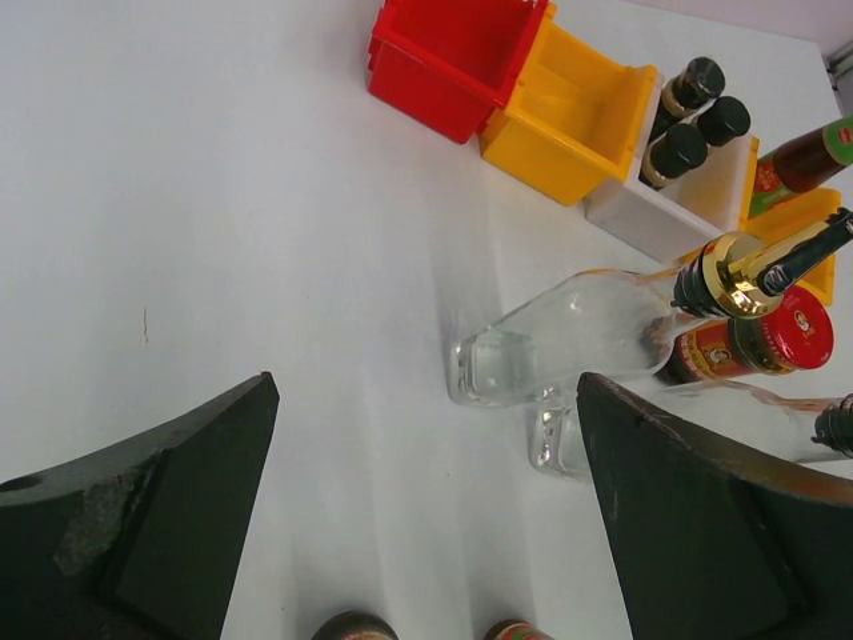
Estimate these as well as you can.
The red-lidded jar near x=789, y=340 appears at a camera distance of 37.6 centimeters.
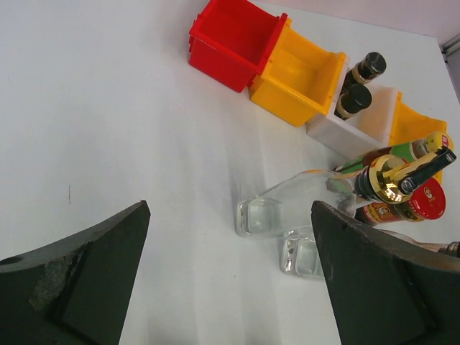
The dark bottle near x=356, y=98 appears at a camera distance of 42.9 centimeters.
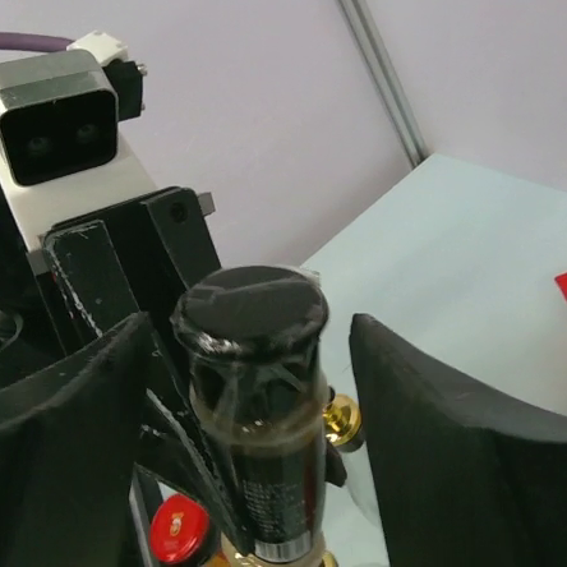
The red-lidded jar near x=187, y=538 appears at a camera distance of 46.7 centimeters.
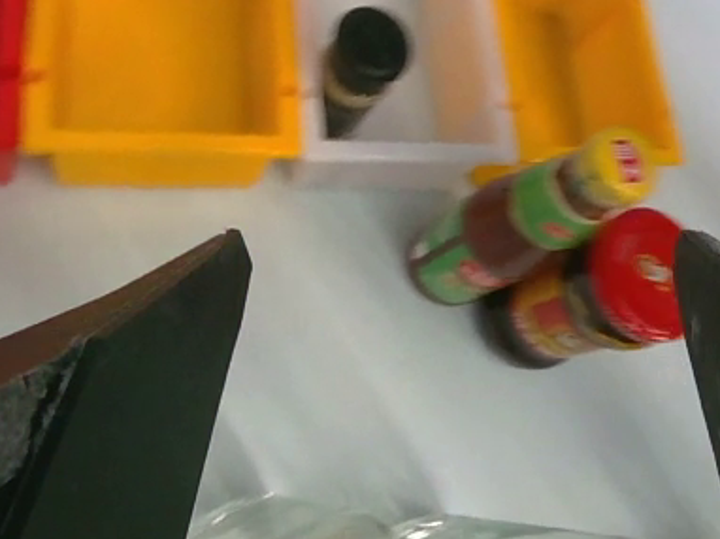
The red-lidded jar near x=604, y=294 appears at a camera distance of 34.1 centimeters.
